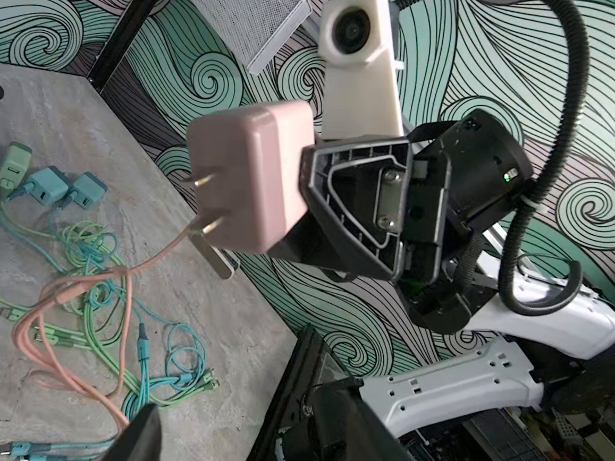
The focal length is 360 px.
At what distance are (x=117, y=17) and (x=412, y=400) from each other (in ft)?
2.79

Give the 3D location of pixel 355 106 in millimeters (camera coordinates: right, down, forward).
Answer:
(26, -66, 207)

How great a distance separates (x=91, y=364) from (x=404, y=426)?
366 millimetres

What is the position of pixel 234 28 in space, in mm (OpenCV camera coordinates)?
(-134, -341, 617)

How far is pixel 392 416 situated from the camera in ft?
1.47

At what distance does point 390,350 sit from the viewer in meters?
0.81

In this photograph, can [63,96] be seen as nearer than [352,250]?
No

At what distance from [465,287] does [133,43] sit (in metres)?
0.81

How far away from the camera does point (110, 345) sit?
406mm

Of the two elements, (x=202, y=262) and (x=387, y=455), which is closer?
(x=387, y=455)

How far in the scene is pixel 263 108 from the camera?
0.11 metres

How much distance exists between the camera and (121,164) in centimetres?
63.1

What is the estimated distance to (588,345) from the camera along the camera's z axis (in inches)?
16.05

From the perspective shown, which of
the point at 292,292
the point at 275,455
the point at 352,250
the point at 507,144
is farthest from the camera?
the point at 292,292

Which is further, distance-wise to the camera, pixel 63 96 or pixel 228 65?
pixel 228 65

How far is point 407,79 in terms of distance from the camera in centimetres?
67.2

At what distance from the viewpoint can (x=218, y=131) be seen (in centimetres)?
10.1

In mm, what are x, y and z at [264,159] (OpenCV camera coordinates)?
(-13, -20, 103)

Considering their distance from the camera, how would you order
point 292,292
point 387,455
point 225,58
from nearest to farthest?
point 387,455 → point 225,58 → point 292,292

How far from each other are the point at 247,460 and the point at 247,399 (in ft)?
0.25

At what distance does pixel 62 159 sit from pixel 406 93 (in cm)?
60.6

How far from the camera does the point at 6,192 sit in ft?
1.30

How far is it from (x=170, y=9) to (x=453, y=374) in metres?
0.80
